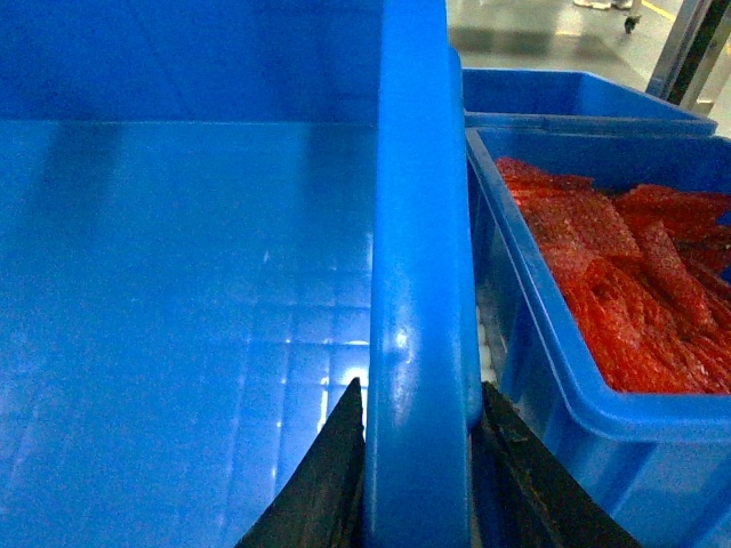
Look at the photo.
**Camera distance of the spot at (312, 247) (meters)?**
It's about 0.268 meters away.

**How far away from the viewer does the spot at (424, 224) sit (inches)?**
The camera is 3.4 inches from the spot at (424, 224).

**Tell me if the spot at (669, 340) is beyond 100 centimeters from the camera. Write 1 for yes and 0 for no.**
0

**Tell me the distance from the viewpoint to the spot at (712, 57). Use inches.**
I'd say 31.3 inches.

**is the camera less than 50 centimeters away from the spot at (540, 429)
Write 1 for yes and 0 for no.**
1

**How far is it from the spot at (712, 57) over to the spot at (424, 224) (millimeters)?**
Roughly 992 millimeters in a straight line.

